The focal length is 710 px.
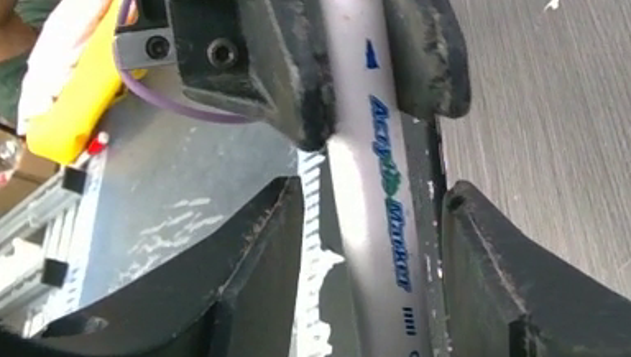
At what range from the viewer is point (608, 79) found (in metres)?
0.38

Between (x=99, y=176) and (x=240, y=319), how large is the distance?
31.76 inches

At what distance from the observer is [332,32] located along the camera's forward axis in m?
0.11

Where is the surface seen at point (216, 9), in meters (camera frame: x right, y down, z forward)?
(-0.022, -0.038, 0.160)

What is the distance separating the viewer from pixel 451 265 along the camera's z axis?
11.5 cm

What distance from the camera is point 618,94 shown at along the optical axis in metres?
0.38

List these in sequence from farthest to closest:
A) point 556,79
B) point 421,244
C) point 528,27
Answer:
point 528,27, point 556,79, point 421,244

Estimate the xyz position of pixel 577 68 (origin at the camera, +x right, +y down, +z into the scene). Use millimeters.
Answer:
(154, -64, 401)

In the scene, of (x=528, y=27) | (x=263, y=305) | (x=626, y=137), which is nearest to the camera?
(x=263, y=305)

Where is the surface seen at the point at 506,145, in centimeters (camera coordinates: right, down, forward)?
(11.6, -2.0, 42.2)

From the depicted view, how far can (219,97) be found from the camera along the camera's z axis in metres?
0.15

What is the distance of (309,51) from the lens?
0.345ft

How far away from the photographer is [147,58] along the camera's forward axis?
0.572ft

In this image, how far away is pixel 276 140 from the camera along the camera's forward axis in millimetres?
604

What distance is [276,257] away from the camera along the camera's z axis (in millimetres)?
109

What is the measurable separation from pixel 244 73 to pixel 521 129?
29.6 centimetres

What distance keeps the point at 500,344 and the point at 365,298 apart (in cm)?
5.0

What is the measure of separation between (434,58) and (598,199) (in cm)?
29.6

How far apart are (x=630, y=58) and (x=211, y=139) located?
0.42 metres

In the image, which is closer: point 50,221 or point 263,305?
point 263,305

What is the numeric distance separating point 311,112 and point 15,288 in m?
0.84

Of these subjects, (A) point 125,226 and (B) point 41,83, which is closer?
(A) point 125,226

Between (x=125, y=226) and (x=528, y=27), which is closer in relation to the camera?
(x=528, y=27)
